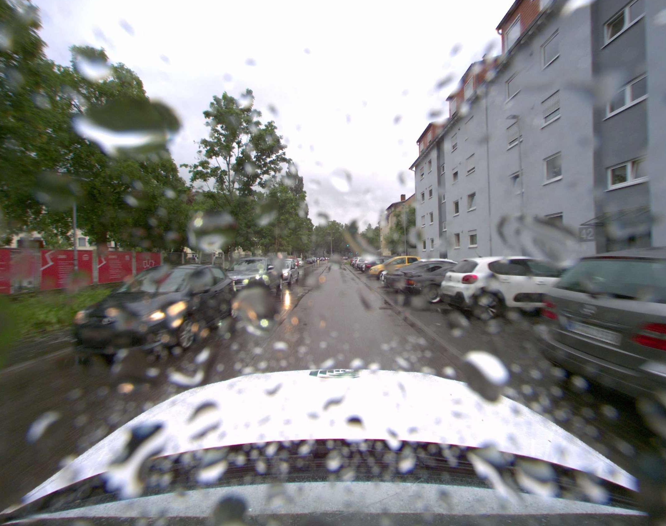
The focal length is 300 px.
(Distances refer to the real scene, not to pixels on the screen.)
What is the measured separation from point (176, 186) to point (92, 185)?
3983 mm

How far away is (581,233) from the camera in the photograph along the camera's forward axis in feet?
41.8

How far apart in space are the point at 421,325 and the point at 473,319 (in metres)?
1.40

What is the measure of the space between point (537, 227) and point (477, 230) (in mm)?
6498

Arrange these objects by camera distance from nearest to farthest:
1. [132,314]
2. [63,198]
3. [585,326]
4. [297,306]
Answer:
[585,326] < [132,314] < [297,306] < [63,198]

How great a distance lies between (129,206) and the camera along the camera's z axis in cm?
1923

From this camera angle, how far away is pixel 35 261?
34.3 ft

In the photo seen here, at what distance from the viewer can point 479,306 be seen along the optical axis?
7165 millimetres

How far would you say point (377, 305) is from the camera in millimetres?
9667

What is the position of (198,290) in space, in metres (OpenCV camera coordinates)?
(-2.49, 0.50, 5.58)

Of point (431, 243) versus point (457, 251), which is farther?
point (431, 243)

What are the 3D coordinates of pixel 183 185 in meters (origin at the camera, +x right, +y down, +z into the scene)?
(-7.71, -3.96, 15.45)

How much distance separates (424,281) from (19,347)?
9.82 metres

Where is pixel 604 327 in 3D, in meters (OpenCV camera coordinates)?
(2.45, 0.57, 2.78)

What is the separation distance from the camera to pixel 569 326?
126 inches

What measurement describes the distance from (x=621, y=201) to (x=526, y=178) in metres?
5.38

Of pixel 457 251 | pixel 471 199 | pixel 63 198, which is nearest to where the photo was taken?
pixel 63 198

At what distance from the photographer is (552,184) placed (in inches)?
561

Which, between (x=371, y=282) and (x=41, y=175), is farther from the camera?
(x=371, y=282)

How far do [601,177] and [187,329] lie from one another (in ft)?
50.0

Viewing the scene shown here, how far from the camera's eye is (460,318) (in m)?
7.25

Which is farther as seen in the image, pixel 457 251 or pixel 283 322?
pixel 457 251

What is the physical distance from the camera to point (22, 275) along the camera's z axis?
1008cm
